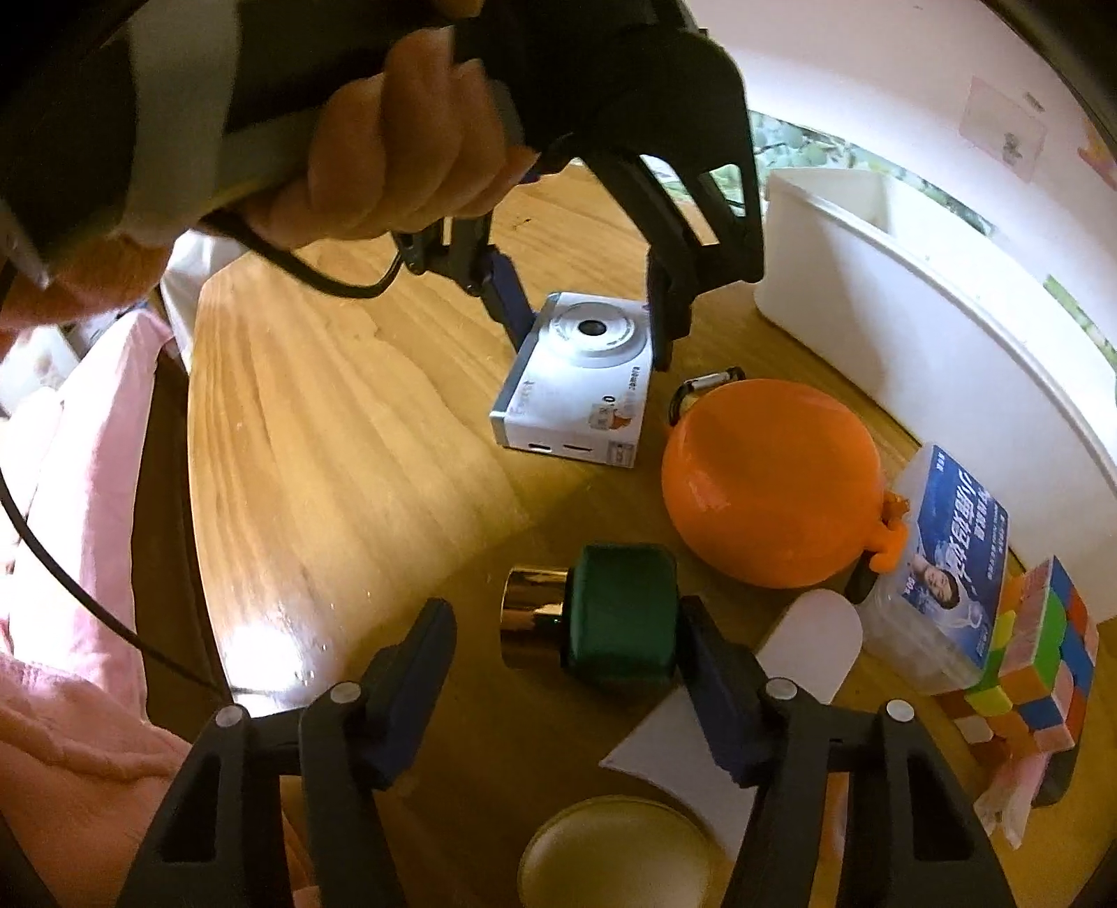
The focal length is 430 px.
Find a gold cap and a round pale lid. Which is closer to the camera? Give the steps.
Gold cap: pixel (533, 628), depth ≈ 10.8 cm
Round pale lid: pixel (607, 853), depth ≈ 8.2 cm
Compare the depths: 8.2 < 10.8
Closer to the camera: round pale lid
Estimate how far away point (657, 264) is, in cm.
12.9
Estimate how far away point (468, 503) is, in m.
0.16
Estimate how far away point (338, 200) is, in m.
0.05
